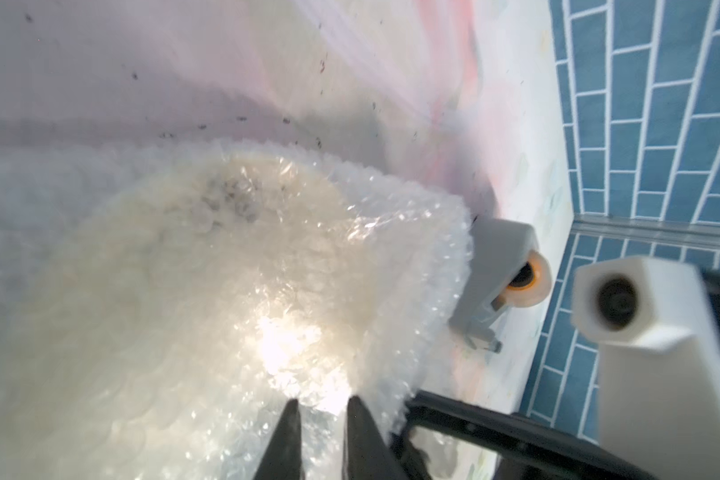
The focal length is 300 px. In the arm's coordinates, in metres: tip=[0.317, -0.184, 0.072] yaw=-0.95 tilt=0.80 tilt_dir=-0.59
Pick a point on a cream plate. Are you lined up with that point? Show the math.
Cream plate: pixel (202, 296)
Going straight down, the gripper lands at: (250, 327)
Error right in the picture ≈ -0.017 m
Error up in the picture ≈ 0.017 m
Picture right, in the arm's axes = (cos(yaw), sin(yaw)) = (cos(-0.95), sin(-0.95)) = (0.582, -0.813)
Picture up, in the arm's axes = (-sin(yaw), cos(yaw)) = (0.813, 0.582)
Move = error right × picture right + error up × picture up = -0.017 × (0.582, -0.813) + 0.017 × (0.813, 0.582) = (0.004, 0.024) m
New position = tip + move = (0.317, -0.184) + (0.004, 0.024) = (0.321, -0.160) m
Distance to move = √(0.004² + 0.024²) = 0.024 m
Lined up (within 0.02 m)? 0.024 ≥ 0.02, so no
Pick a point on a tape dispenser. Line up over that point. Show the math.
Tape dispenser: pixel (503, 282)
Going straight down, the gripper lands at: (250, 327)
Error right in the picture ≈ 0.218 m
Error up in the picture ≈ -0.034 m (measured parallel to the ground, though from here the point appears above the landing spot)
Picture right, in the arm's axes = (cos(yaw), sin(yaw)) = (cos(-0.95), sin(-0.95)) = (0.582, -0.813)
Picture up, in the arm's axes = (-sin(yaw), cos(yaw)) = (0.813, 0.582)
Move = error right × picture right + error up × picture up = 0.218 × (0.582, -0.813) + (-0.034) × (0.813, 0.582) = (0.099, -0.197) m
New position = tip + move = (0.317, -0.184) + (0.099, -0.197) = (0.416, -0.381) m
Distance to move = √(0.099² + (-0.197)²) = 0.220 m
Lined up to begin with (within 0.02 m)? 0.220 ≥ 0.02, so no
